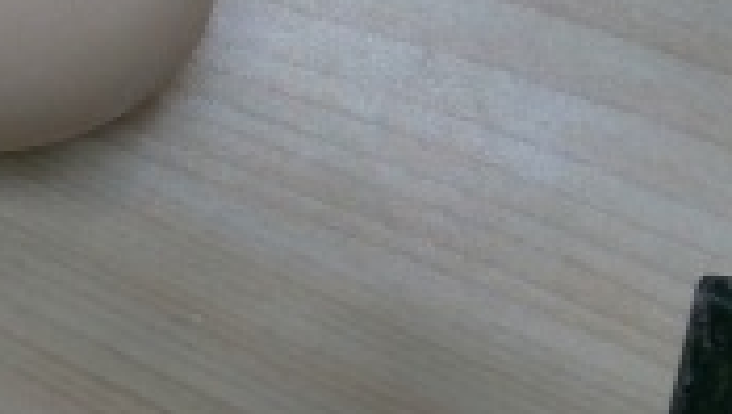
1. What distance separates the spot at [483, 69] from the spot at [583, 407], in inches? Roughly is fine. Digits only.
2
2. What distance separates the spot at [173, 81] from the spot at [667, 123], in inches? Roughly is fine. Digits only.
3
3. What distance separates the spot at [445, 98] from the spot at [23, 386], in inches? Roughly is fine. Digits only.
3
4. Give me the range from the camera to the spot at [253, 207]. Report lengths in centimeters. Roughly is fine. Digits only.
13
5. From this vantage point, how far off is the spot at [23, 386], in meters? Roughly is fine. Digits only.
0.12
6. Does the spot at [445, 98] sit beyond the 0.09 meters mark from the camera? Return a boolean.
True
